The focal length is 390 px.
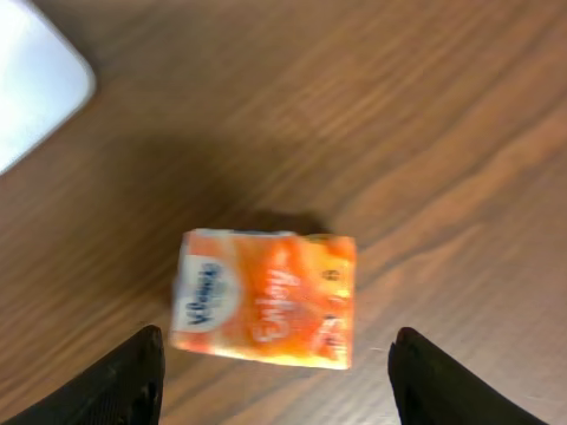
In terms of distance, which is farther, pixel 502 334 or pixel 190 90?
pixel 190 90

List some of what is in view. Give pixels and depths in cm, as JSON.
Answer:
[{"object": "orange Kleenex pack", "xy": [262, 299], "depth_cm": 15.2}]

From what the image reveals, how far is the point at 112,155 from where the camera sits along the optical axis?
199 millimetres

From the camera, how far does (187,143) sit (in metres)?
0.199

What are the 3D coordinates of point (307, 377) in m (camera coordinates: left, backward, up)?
(-0.011, -0.176, -0.076)

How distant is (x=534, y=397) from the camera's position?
6.77 inches

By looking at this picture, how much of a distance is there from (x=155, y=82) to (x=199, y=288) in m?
0.119

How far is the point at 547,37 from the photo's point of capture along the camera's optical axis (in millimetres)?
206

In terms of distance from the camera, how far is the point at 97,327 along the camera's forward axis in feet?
0.599

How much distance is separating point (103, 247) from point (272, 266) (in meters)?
0.093

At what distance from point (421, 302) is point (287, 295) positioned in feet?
0.230

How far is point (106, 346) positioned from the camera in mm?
181

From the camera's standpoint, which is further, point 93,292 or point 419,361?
point 93,292

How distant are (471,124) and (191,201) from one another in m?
0.148

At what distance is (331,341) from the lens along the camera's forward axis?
14.8 centimetres

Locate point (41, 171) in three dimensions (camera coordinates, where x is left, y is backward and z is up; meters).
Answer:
(0.128, -0.198, 0.022)

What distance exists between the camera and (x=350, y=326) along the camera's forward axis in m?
0.150
